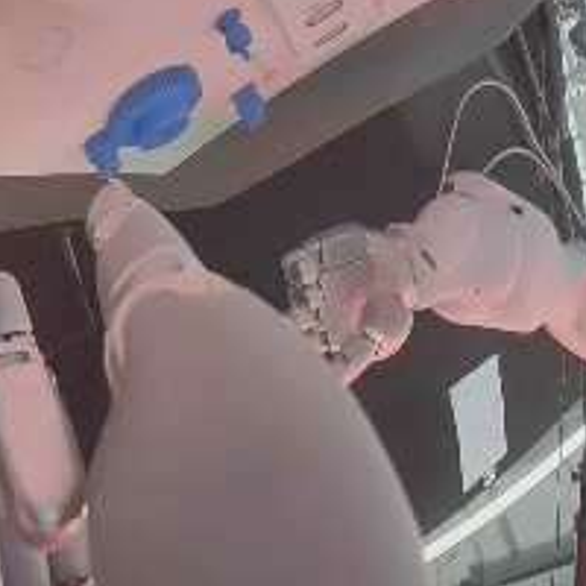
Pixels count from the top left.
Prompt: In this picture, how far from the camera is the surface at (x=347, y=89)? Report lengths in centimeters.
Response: 47.2

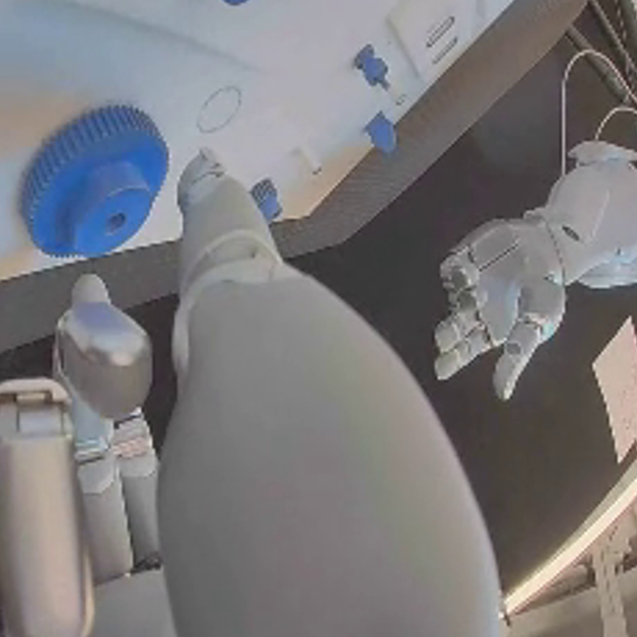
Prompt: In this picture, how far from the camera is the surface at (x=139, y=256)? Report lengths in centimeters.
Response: 21.9

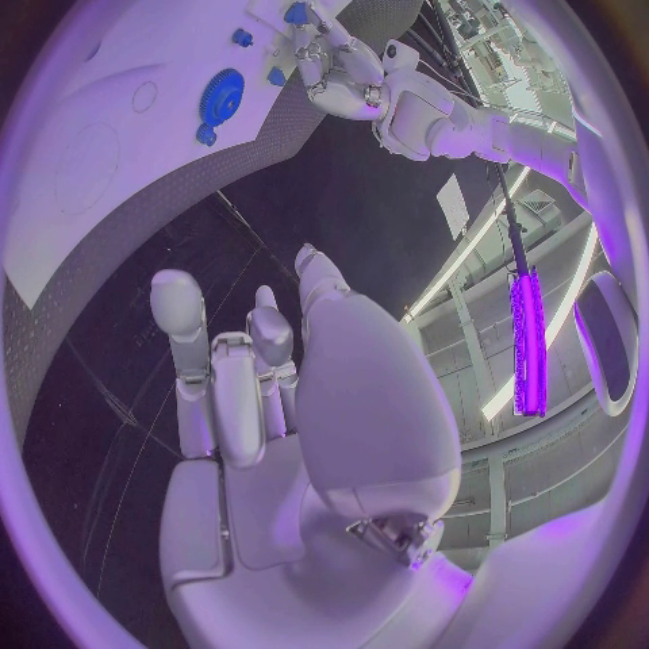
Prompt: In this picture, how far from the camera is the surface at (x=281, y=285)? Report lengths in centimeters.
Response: 94.2

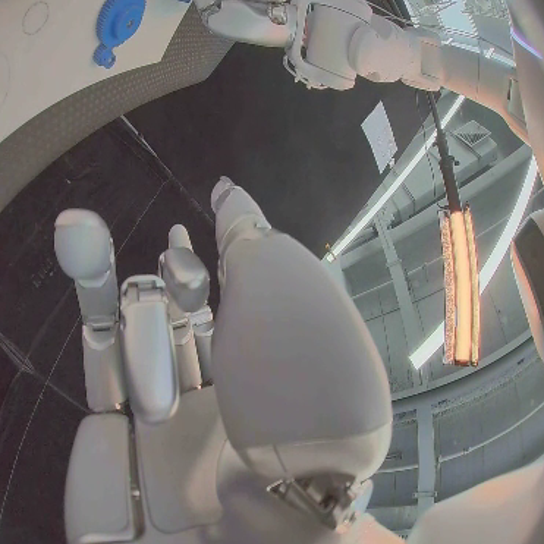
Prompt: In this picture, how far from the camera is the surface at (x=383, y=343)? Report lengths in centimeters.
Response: 246.5

